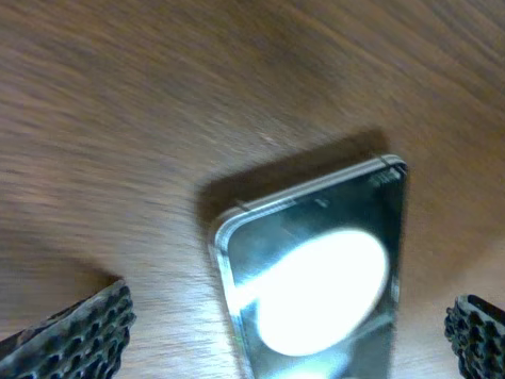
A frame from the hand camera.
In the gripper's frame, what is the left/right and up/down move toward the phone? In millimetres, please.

right: 3 mm, up: 3 mm

